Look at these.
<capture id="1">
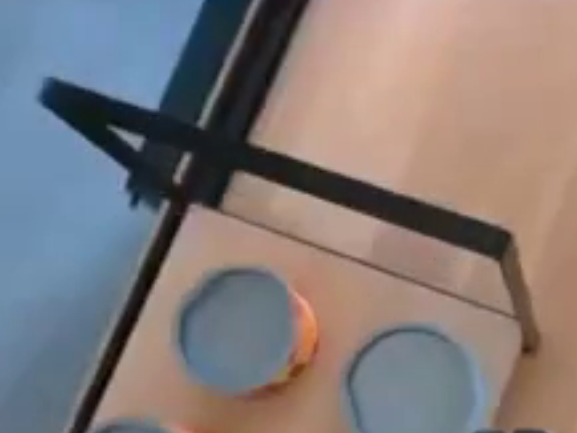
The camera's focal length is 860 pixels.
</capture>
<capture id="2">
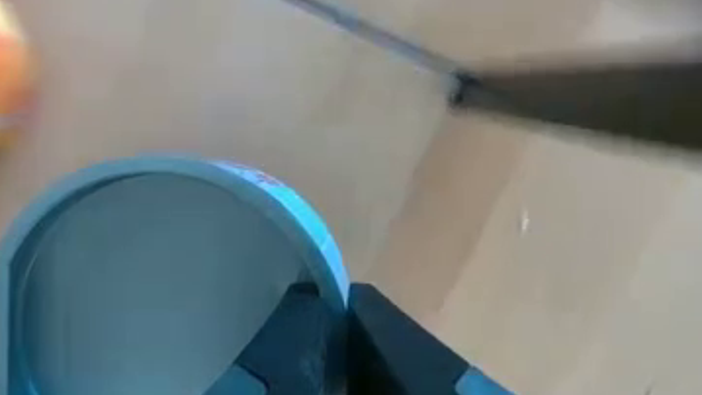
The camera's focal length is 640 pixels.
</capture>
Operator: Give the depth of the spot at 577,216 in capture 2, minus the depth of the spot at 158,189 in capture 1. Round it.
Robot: -0.25 m
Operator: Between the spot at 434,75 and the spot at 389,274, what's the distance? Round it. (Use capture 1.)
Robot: around 0.14 m
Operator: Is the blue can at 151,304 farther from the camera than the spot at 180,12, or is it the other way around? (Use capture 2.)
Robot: the spot at 180,12
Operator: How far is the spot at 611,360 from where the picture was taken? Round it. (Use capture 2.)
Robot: around 0.22 m
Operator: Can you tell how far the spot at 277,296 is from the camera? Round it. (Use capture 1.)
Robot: around 0.41 m
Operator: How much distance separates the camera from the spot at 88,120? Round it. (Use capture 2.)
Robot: around 0.15 m
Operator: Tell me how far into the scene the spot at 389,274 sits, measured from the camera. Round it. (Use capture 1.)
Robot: around 0.43 m
